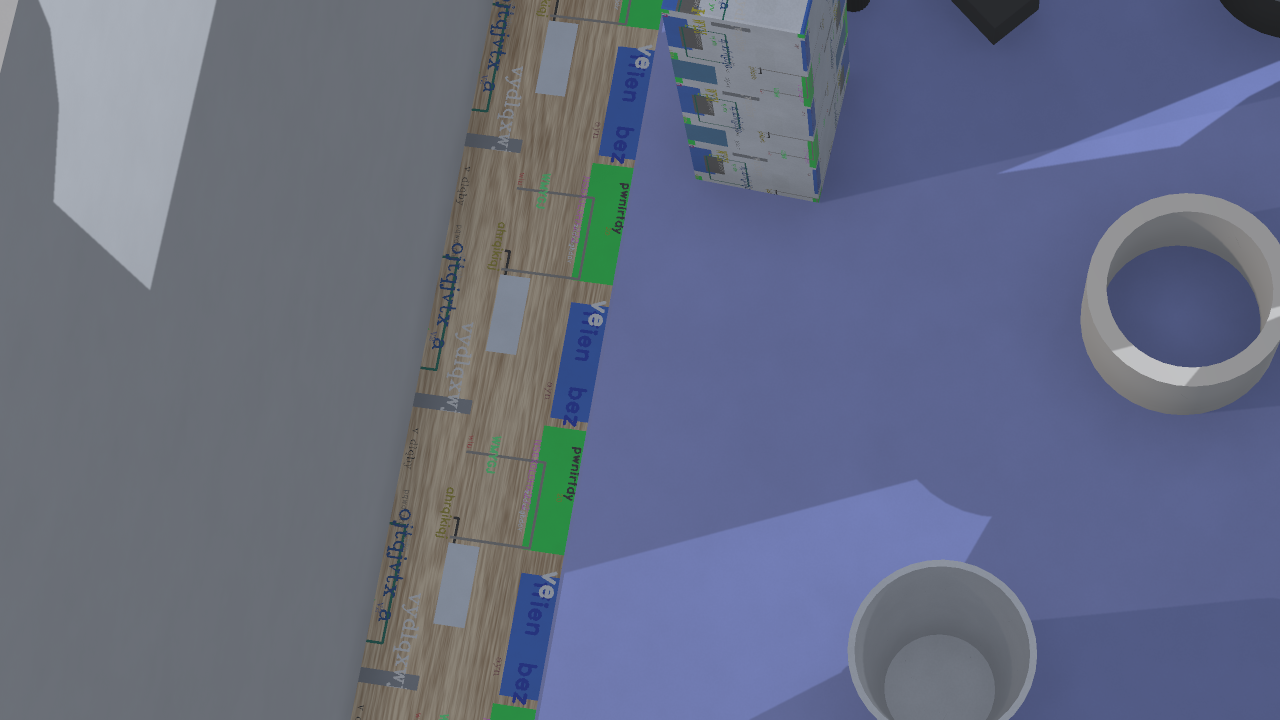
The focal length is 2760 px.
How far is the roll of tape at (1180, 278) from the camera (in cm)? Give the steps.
Actual span: about 10.3 cm
Edges: (1180, 194), (1180, 414)
Span in the image = 414 - 194 = 220 px
Depth = focal length * actual span / span in the image = 2760 * 10.3 / 220 = 129.2 cm
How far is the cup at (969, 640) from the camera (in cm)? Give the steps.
Actual span: about 8.0 cm
Edges: (848, 640), (1035, 640)
Span in the image = 1035 - 848 = 187 px
Depth = focal length * actual span / span in the image = 2760 * 8.0 / 187 = 118.1 cm
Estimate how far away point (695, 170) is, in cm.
135.0
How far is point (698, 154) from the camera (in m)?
1.327
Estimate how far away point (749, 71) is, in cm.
121.1
